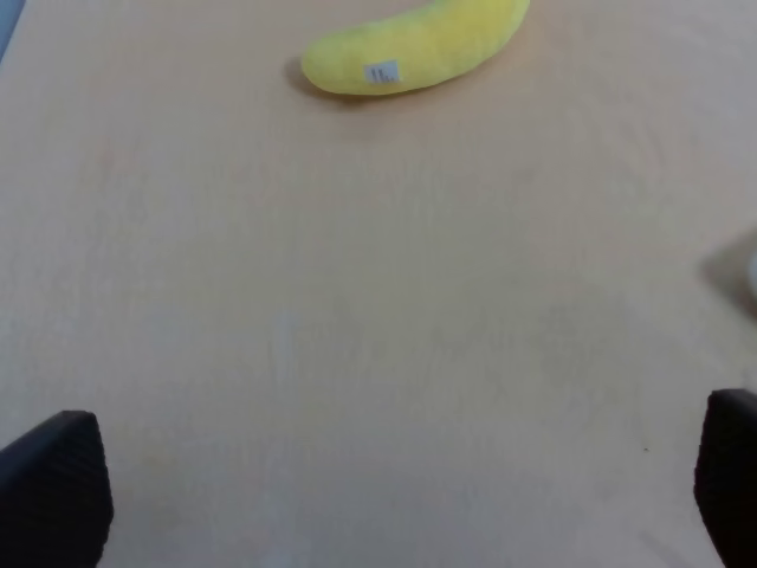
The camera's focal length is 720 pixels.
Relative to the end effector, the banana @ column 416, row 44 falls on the right.
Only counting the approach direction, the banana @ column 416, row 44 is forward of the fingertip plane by 37.2 cm.
